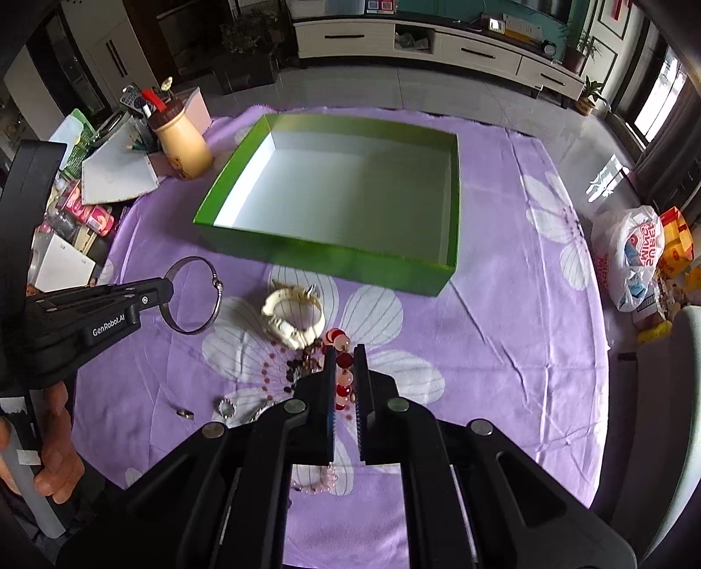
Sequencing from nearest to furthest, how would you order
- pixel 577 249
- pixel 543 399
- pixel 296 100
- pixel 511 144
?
pixel 543 399
pixel 577 249
pixel 511 144
pixel 296 100

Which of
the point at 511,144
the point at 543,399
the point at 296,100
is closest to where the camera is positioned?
the point at 543,399

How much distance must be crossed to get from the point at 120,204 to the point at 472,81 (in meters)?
1.924

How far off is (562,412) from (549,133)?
64.24 inches

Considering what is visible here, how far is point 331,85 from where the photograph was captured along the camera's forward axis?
1210 mm

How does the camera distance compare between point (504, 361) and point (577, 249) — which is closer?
point (504, 361)

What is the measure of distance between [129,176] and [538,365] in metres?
0.668

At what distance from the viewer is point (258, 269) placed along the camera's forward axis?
1.014 feet

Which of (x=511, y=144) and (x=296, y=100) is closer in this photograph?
(x=511, y=144)

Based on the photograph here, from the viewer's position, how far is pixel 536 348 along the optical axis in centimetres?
25.3

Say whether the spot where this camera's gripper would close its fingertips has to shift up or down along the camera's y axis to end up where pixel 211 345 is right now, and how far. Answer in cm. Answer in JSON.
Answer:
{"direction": "down", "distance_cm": 3.3}

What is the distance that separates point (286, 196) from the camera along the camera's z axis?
0.347 meters

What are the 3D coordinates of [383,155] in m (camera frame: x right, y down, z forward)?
(0.053, -0.187, 0.356)

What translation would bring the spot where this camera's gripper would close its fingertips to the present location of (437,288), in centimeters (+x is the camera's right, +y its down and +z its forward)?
(9.0, -3.3, 13.1)

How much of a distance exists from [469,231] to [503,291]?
8.8 centimetres

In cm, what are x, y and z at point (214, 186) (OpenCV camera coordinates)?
(-15.5, -11.5, 27.3)

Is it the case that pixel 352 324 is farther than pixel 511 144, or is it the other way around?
pixel 511 144

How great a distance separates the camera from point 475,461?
0.051m

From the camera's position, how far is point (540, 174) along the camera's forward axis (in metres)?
0.355

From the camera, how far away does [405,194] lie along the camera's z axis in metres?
0.336

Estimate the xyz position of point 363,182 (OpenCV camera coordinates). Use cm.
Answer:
(2.3, -13.8, 34.7)

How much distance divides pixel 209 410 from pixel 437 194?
38.8 cm

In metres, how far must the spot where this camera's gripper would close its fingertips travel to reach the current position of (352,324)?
0.150

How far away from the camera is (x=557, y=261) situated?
0.292 metres

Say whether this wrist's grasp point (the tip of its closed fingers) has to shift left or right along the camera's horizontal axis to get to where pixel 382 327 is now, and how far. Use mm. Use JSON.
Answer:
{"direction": "right", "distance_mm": 36}

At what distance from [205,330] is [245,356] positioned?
0.063 metres

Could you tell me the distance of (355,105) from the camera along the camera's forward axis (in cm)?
110.9
